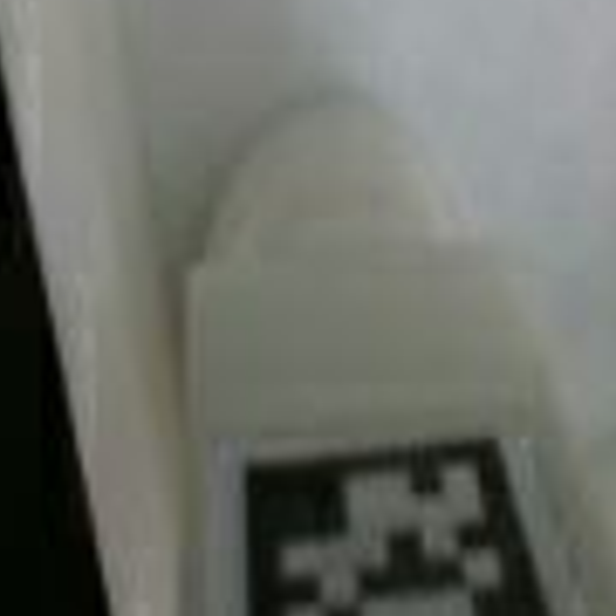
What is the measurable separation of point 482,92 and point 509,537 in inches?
2.46

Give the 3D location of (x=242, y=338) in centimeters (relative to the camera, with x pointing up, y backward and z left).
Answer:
(-0.2, -10.0, 0.6)

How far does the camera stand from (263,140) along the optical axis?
133 millimetres

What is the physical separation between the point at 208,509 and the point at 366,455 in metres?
0.013

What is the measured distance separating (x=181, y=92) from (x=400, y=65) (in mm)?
27

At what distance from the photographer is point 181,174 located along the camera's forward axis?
0.135m

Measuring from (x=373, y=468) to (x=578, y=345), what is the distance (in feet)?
0.216

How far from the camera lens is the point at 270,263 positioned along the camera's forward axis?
0.109 meters

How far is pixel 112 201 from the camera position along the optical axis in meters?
0.115

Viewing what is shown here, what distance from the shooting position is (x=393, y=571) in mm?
78

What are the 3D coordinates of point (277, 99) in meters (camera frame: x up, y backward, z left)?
(0.015, -0.134, 0.004)

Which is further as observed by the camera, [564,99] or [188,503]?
[564,99]

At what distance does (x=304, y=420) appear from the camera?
0.091 metres

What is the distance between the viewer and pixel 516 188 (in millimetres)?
138

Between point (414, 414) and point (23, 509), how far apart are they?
70mm

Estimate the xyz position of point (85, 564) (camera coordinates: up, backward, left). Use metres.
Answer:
(-0.019, -0.145, 0.029)

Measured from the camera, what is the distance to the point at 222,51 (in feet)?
0.434

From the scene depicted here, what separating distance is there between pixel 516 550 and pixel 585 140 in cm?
6.7

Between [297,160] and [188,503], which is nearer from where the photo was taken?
[188,503]

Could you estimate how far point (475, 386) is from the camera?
91 millimetres
